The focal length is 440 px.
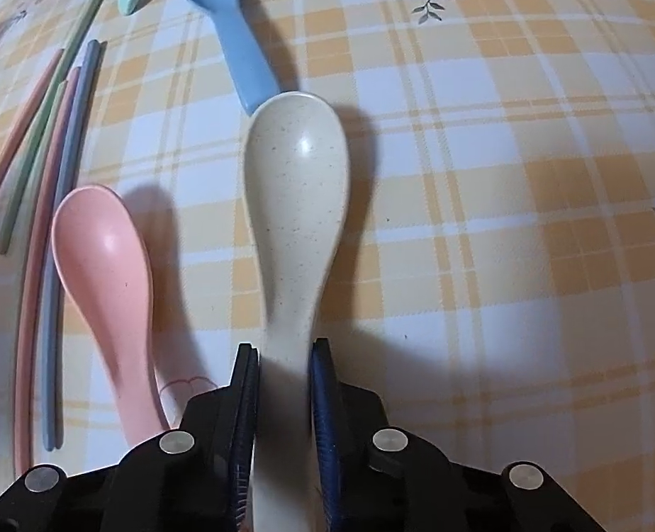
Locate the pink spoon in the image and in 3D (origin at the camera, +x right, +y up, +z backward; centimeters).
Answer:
(113, 266), at (-7.6, -0.1, -14.4)

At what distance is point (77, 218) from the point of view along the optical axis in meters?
0.145

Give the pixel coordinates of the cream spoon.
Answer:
(297, 195)

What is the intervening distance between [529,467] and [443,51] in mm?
162

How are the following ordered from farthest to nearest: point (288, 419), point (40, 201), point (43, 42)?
point (43, 42)
point (40, 201)
point (288, 419)

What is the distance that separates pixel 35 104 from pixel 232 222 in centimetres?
17.2

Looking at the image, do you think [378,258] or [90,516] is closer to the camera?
[90,516]

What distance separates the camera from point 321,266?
129 millimetres

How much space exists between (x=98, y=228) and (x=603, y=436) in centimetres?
18.5

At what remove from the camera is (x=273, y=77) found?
6.33 inches

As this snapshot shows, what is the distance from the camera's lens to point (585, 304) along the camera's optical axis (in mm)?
122

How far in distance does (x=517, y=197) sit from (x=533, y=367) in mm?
56

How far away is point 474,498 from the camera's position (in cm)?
6.9

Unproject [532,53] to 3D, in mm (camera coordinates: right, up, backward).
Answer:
(92, 91, -160)

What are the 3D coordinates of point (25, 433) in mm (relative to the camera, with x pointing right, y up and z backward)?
(-119, -69, -136)

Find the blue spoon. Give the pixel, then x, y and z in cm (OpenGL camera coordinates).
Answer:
(226,4), at (-4.6, 12.7, -18.1)

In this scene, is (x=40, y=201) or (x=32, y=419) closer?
(x=32, y=419)

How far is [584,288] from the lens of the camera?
124mm

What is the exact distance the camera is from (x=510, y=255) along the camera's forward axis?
0.133 m

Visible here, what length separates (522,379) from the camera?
11.8cm
